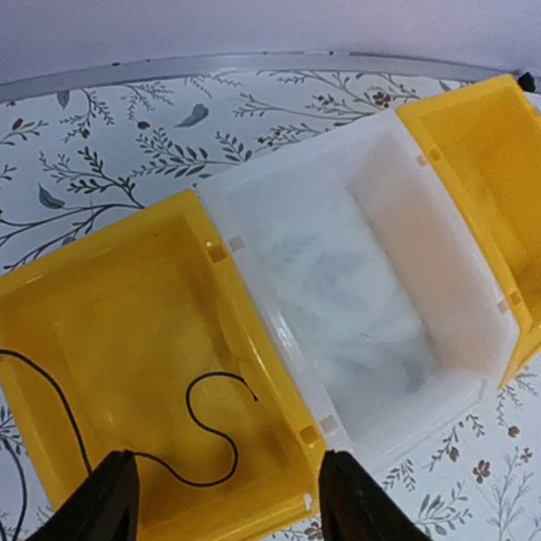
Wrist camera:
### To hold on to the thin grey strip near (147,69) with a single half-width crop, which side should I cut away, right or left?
right

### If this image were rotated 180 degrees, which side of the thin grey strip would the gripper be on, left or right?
left

